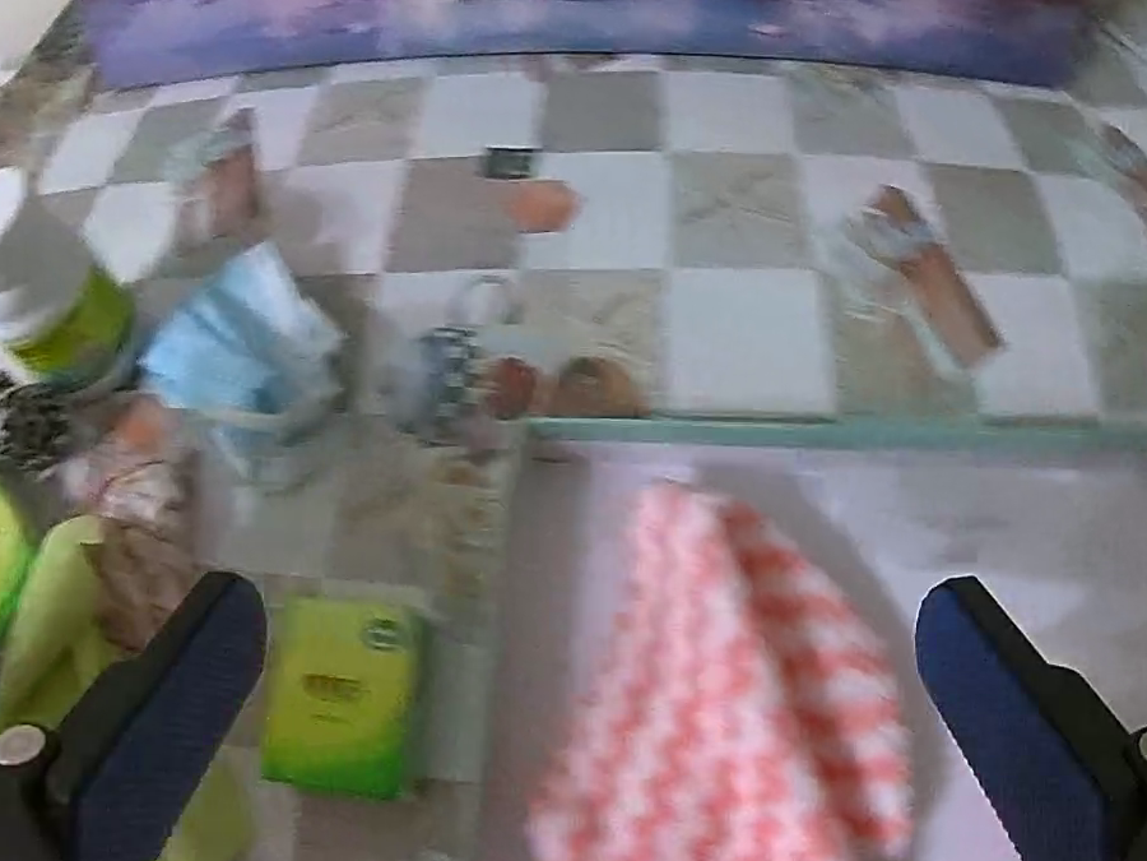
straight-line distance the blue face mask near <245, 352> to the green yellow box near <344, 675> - 12.6 cm
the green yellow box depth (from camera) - 22.5 cm
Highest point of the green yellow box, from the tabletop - 2.4 cm
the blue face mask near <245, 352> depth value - 27.8 cm
